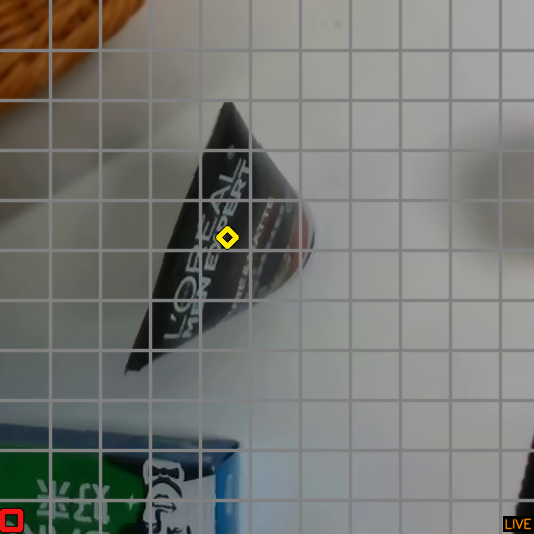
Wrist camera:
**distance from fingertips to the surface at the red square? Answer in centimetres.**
23.5

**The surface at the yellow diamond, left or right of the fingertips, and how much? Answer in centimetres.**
right: 1.3

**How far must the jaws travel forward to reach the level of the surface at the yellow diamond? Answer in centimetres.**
12.9

